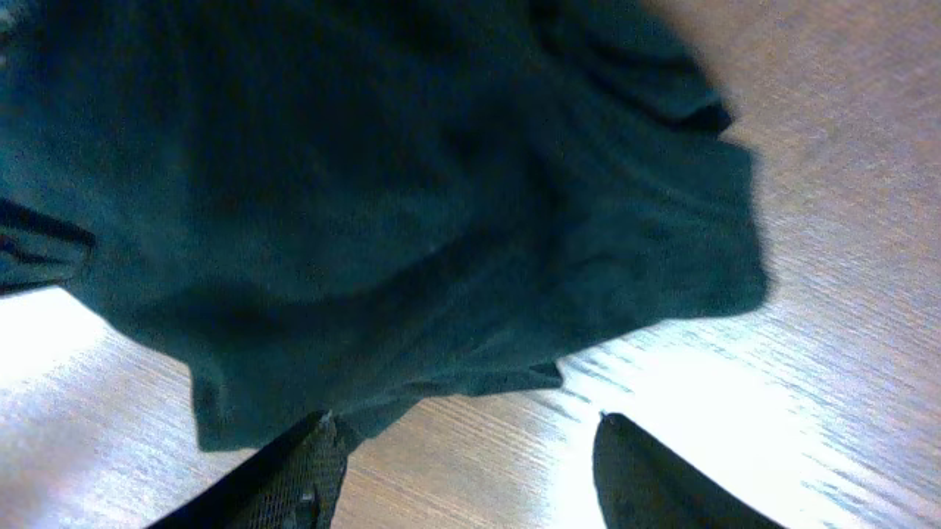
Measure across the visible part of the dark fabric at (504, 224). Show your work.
Actual size: about 22.5 cm
Edge pixels: (69, 224), (753, 224)
Size in pixels = 753 - 69 = 684 px
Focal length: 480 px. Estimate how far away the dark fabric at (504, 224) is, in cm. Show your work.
Depth = focal length * actual size / size in pixels = 480 * 22.5 / 684 = 15.8 cm
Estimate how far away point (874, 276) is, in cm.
14.0
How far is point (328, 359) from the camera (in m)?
0.164
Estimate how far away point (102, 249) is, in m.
0.167
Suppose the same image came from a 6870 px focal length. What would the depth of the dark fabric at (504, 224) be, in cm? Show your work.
Depth = focal length * actual size / size in pixels = 6870 * 22.5 / 684 = 226.0 cm
